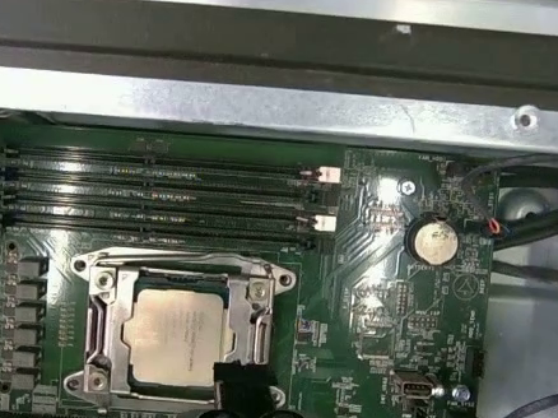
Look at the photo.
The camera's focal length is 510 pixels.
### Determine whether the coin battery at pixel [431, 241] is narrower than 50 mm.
Yes

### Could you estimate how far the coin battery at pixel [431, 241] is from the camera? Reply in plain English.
The coin battery at pixel [431, 241] sits about 232 mm away.

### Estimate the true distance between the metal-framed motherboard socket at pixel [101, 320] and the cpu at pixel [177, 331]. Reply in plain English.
roughly 36 mm

